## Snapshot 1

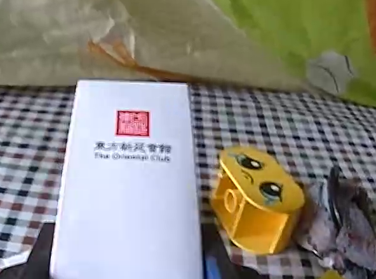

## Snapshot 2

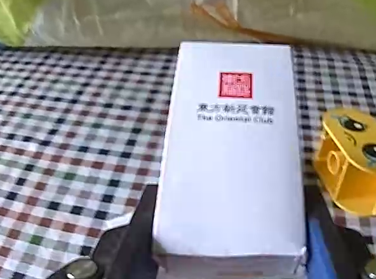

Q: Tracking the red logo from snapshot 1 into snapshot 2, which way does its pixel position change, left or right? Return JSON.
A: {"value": "right"}
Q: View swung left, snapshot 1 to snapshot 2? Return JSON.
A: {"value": "yes"}
